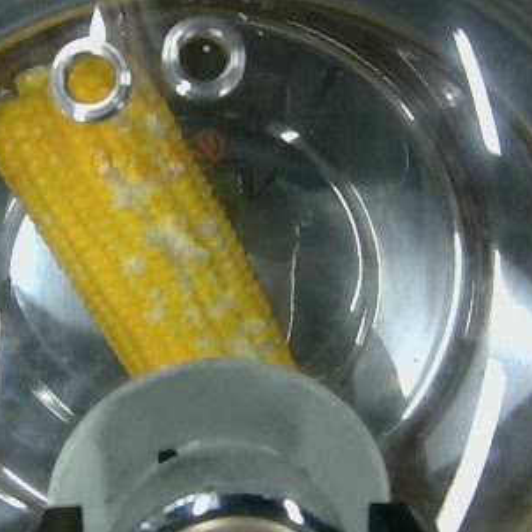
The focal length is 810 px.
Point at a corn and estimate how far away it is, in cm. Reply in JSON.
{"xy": [118, 199], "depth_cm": 22.5}
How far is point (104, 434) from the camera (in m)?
0.161
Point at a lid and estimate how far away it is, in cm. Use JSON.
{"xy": [451, 198], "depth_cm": 25.5}
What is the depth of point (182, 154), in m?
0.231
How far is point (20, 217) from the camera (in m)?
0.262
